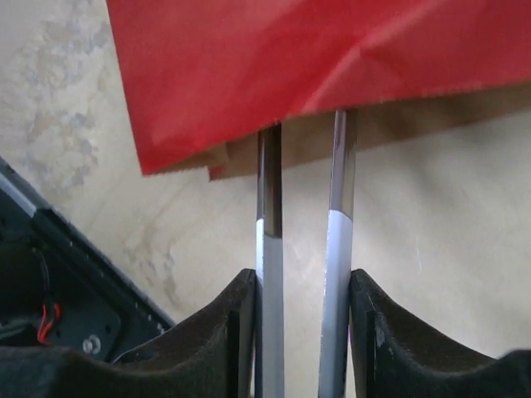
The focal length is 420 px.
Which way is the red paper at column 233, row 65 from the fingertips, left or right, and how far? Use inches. left by 1.1 inches
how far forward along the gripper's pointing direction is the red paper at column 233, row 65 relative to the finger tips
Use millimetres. about 77 millimetres
